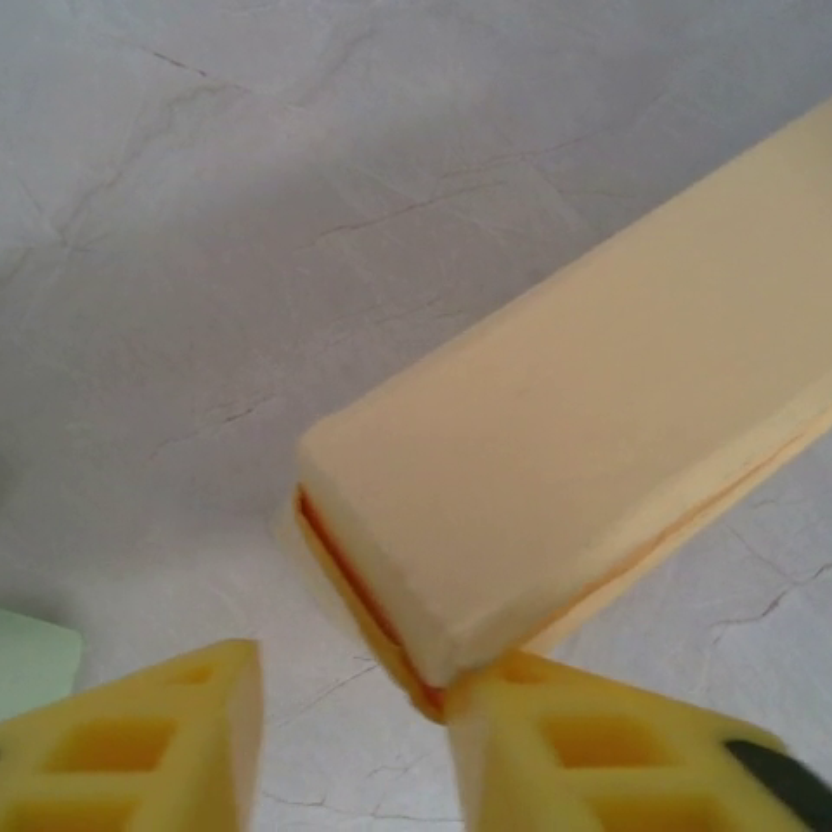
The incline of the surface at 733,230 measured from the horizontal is 8°.
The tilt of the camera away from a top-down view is 18°.
